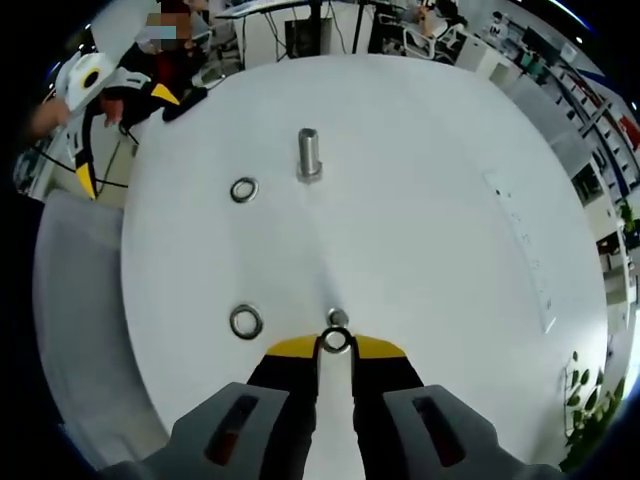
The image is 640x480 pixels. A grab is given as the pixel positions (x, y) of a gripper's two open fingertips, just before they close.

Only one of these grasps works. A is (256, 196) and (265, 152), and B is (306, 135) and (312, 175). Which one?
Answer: B

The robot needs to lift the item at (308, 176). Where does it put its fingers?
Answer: [[295, 164], [322, 145]]

